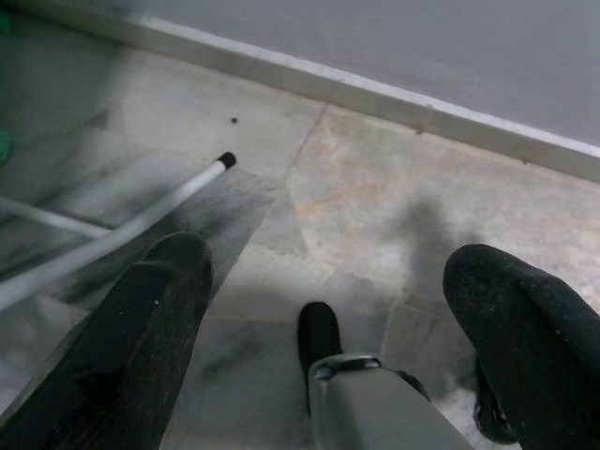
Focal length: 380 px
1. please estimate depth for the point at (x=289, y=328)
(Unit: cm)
Its depth is about 65.1 cm.
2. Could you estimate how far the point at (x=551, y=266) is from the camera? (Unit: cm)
Somewhere near 67.0 cm.
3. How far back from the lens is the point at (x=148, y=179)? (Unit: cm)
Approximately 69.5 cm.
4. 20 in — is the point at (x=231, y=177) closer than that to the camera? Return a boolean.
False
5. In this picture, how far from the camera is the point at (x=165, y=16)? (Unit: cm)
Depth: 63.3 cm.
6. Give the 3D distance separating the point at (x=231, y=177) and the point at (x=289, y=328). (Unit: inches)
Estimated: 11.3 in.
